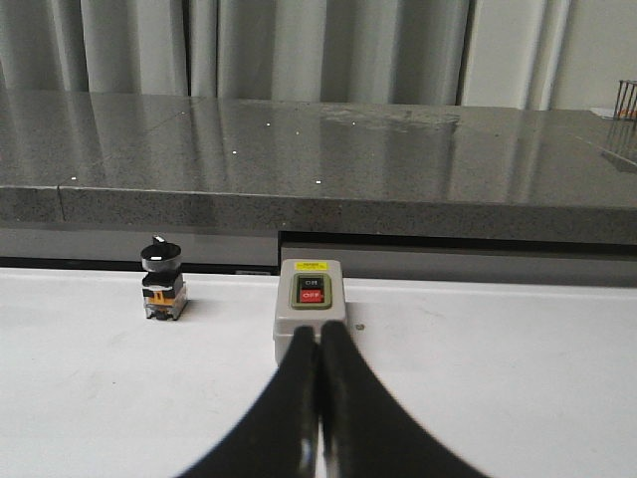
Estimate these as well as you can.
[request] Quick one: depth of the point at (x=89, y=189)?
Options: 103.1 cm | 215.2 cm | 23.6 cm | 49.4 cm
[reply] 49.4 cm
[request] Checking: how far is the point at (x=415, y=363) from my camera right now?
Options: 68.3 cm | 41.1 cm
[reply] 41.1 cm
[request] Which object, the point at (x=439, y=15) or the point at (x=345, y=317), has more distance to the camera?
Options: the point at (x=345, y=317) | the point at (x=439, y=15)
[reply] the point at (x=439, y=15)
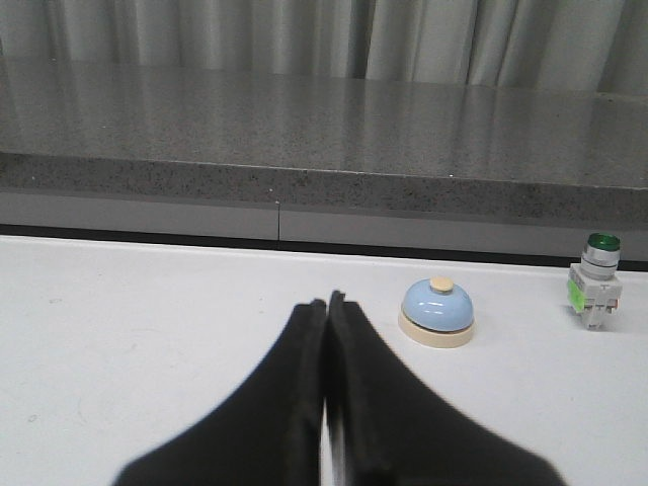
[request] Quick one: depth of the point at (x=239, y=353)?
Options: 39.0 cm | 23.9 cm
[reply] 39.0 cm
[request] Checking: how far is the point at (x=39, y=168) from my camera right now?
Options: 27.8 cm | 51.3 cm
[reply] 51.3 cm
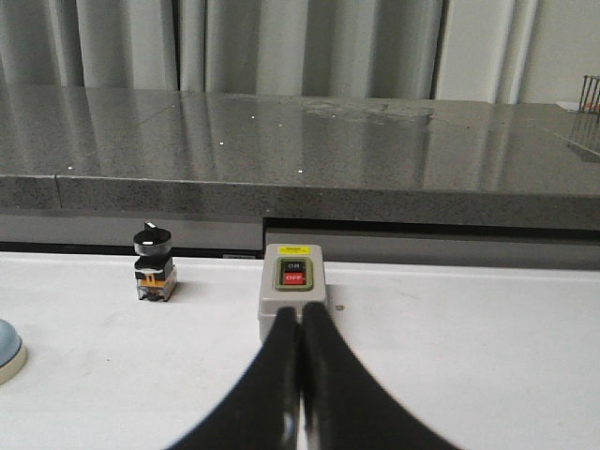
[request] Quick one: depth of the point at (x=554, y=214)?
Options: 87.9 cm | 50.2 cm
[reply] 50.2 cm
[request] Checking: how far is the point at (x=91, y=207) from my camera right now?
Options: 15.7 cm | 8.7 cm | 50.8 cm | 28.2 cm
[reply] 50.8 cm
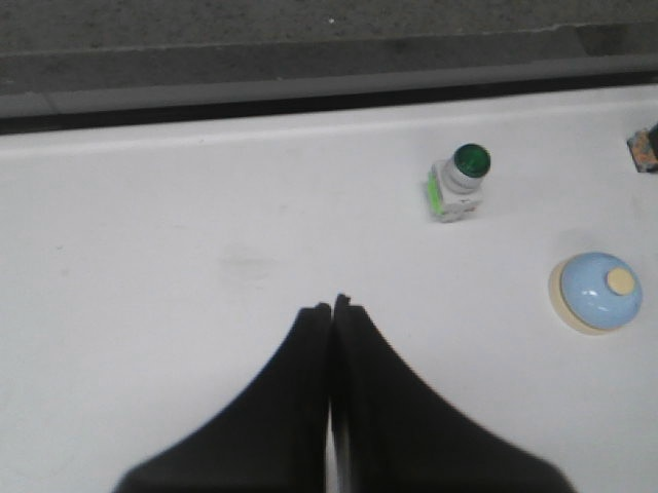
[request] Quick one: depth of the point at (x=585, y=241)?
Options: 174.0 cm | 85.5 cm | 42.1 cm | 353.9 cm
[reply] 42.1 cm
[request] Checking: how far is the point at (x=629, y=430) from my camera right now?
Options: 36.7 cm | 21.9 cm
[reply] 36.7 cm
